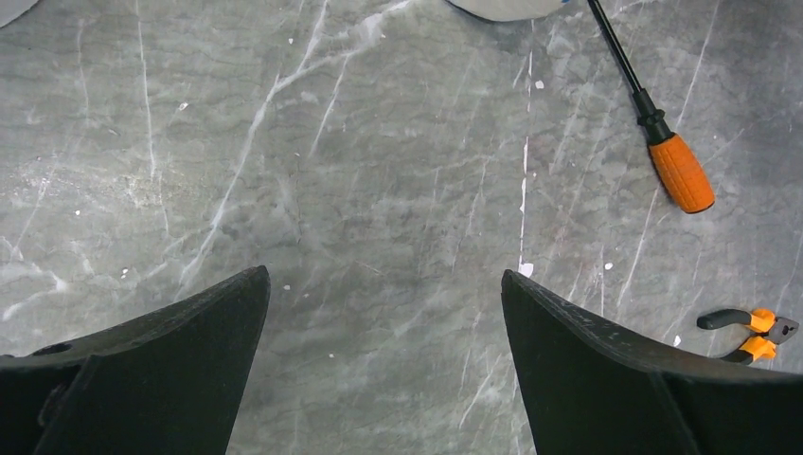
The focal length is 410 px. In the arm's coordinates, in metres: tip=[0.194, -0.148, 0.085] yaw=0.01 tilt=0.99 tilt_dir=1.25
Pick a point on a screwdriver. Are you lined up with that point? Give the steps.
Screwdriver: at (681, 174)
Where the gripper would land if lowered straight down: (325, 265)
Offset right in the image ≈ 0.265 m
Offset up in the image ≈ 0.066 m
Image right, in the arm's axes = (cos(yaw), sin(yaw)) = (cos(0.01), sin(0.01)) = (1.000, 0.010)
Image up, in the arm's axes = (-sin(yaw), cos(yaw)) = (-0.010, 1.000)
Move = offset right × image right + offset up × image up = 0.265 × (1.000, 0.010) + 0.066 × (-0.010, 1.000) = (0.264, 0.069) m
Target = tip + move = (0.194, -0.148) + (0.264, 0.069) = (0.458, -0.079) m
Distance to move = √(0.264² + 0.069²) = 0.273 m
Lined up (within 0.02 m)? 0.273 ≥ 0.02, so no
